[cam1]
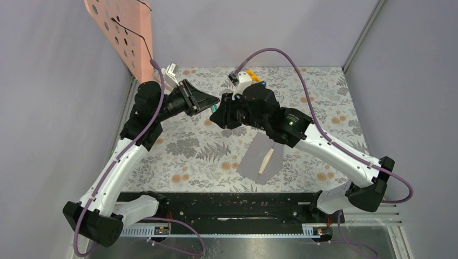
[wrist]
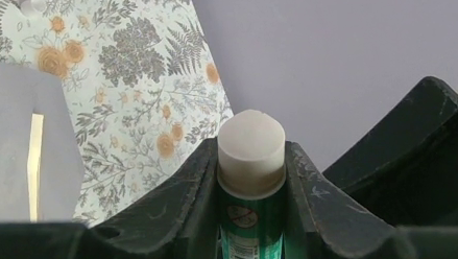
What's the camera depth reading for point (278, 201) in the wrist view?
~0.124 metres.
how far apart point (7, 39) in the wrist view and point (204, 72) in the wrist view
~0.397 metres.
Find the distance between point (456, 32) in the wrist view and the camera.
~0.712 metres.
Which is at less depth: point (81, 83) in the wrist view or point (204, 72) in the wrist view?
Point (81, 83) in the wrist view.
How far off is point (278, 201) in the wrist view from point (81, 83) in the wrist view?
~0.509 metres.
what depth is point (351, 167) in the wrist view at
~0.178 metres.
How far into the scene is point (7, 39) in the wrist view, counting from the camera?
~0.503 metres.
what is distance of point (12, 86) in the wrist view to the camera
~0.497 metres.
